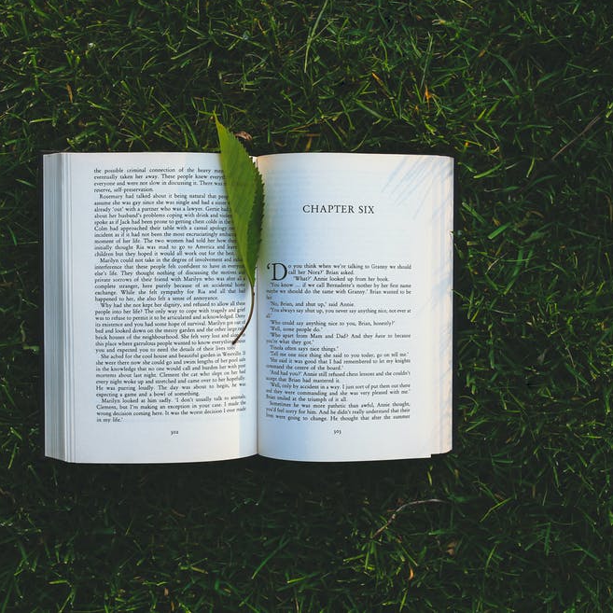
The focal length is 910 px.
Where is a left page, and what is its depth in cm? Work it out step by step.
Position in the image: (145, 313)
Edges: (125, 153), (161, 461)
Span in pixels = √((161 - 125)² + (461 - 153)²) = 310 px
Real span ≈ 19.7 cm
Depth = focal length · real span / span in pixels = 910 · 19.7 / 310 = 57.8 cm
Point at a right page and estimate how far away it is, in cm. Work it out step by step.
Position in the image: (355, 307)
Edges: (353, 458), (358, 156)
Span in pixels = √((358 - 353)² + (458 - 156)²) = 302 px
Real span ≈ 19.3 cm
Depth = focal length · real span / span in pixels = 910 · 19.3 / 302 = 58.2 cm
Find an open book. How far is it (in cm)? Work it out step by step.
Position in the image: (194, 304)
Edges: (46, 313), (449, 307)
Span in pixels = √((449 - 46)² + (313 - 307)²) = 403 px
Real span ≈ 25.6 cm
Depth = focal length · real span / span in pixels = 910 · 25.6 / 403 = 57.8 cm
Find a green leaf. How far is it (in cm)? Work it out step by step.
Position in the image: (243, 198)
Edges: (216, 118), (254, 284)
Span in pixels = √((254 - 216)² + (284 - 118)²) = 170 px
Real span ≈ 10.6 cm
Depth = focal length · real span / span in pixels = 910 · 10.6 / 170 = 56.7 cm
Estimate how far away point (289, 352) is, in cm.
57.9
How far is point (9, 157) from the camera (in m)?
0.60
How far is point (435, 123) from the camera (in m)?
0.61
